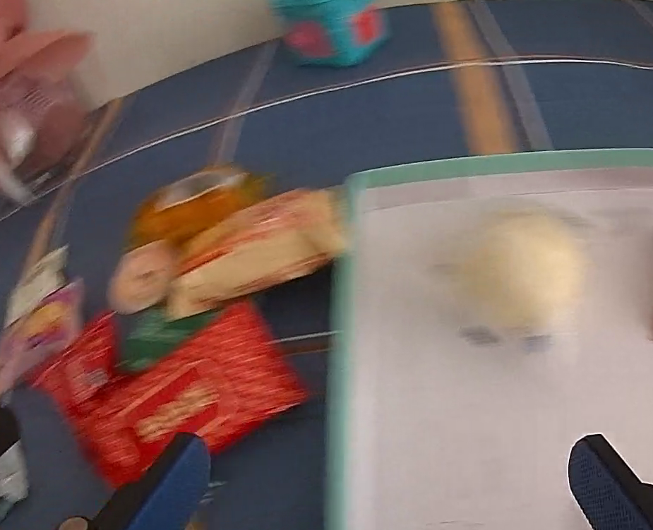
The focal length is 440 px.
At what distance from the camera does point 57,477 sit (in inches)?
8.79

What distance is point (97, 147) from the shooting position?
43.7 centimetres

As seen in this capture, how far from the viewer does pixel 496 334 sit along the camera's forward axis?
0.627ft

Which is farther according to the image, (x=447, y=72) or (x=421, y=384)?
(x=447, y=72)

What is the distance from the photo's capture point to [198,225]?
0.240 m

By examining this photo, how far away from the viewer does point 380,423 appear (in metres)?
0.184

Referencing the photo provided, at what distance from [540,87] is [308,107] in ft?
0.594

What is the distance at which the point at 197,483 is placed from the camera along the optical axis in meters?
0.089

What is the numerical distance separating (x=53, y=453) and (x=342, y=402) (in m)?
0.219

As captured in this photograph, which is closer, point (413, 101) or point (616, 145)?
point (616, 145)

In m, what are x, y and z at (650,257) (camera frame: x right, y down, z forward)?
(0.171, -0.008, 0.185)

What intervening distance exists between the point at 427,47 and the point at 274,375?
31.0 cm

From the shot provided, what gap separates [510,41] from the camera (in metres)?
0.326

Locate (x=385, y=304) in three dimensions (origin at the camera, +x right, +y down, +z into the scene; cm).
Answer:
(2.9, 2.0, 21.7)

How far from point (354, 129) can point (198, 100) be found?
0.196m

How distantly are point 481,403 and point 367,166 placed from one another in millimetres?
166

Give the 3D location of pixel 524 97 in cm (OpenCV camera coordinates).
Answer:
(13.9, -12.6, 27.7)

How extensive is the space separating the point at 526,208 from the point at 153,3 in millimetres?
456

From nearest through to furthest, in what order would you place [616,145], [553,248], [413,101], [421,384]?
[553,248] → [421,384] → [616,145] → [413,101]

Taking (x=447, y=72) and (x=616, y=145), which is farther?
(x=447, y=72)

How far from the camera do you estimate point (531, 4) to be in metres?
0.365

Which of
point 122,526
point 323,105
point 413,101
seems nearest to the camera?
point 122,526

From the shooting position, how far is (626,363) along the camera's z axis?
0.162 metres
